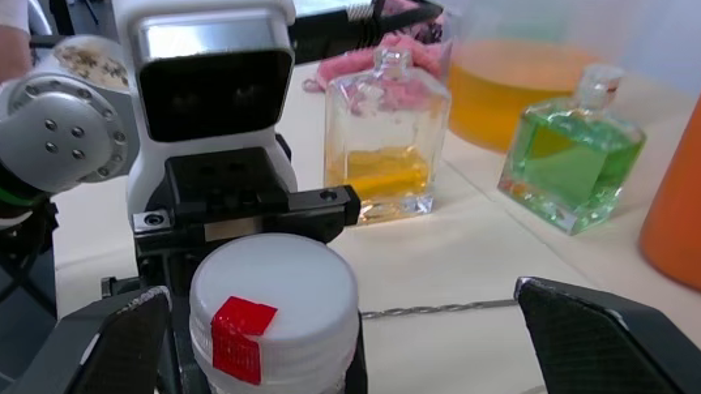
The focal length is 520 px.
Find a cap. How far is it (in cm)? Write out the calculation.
Pixel: (273, 296)
Endpoints: (191, 318), (358, 318)
Apparent size = 358 - 191 = 167 px
Real size ≈ 3.3 cm
Depth = focal length · real size / apparent size = 520 · 3.3 / 167 = 10.3 cm
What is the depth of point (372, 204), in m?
0.452
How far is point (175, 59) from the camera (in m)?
0.117
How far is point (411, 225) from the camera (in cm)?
46.2
